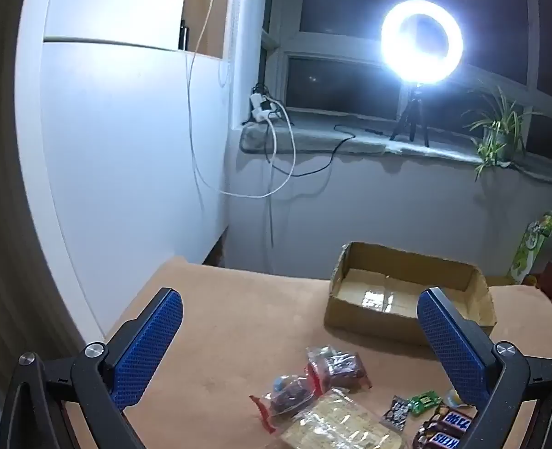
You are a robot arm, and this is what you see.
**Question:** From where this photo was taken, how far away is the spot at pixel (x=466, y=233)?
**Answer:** 81.4 cm

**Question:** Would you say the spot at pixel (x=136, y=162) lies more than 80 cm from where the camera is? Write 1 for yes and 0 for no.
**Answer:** 0

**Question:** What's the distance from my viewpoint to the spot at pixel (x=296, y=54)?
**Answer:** 132.2 cm

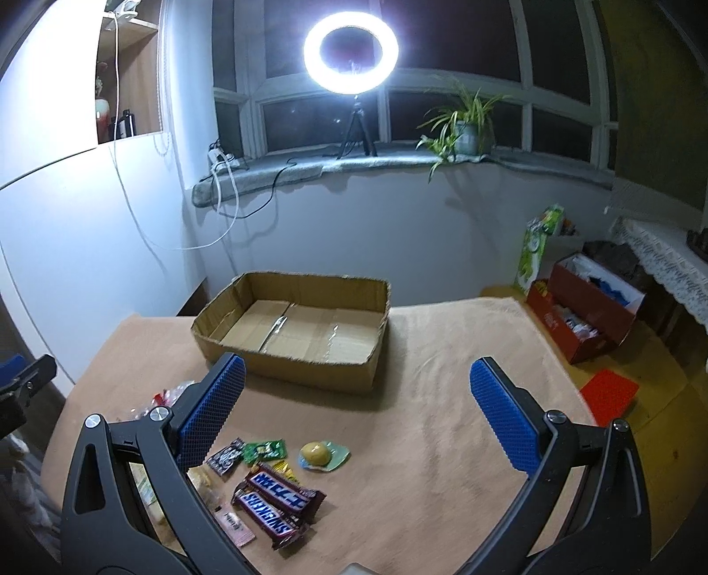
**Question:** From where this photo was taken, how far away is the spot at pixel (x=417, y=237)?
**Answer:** 80.3 cm

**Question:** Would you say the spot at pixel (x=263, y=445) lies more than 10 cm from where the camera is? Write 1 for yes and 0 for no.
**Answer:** 1

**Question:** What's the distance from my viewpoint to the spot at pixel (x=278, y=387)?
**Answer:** 32.0 cm

